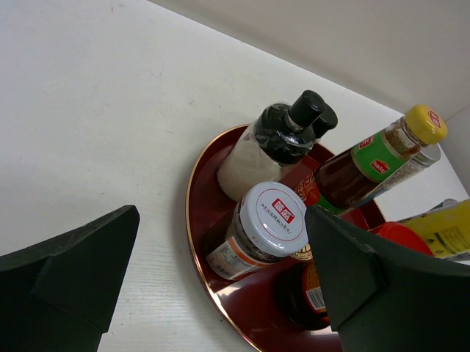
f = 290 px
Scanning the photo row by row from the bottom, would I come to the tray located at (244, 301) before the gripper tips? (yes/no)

yes

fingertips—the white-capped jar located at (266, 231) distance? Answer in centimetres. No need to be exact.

7 centimeters

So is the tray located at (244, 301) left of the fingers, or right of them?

right

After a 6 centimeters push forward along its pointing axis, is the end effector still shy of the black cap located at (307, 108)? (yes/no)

yes

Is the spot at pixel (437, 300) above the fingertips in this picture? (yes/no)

no

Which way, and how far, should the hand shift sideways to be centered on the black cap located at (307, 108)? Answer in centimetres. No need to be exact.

right 7 centimeters

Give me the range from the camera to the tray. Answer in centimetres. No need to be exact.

28 centimeters

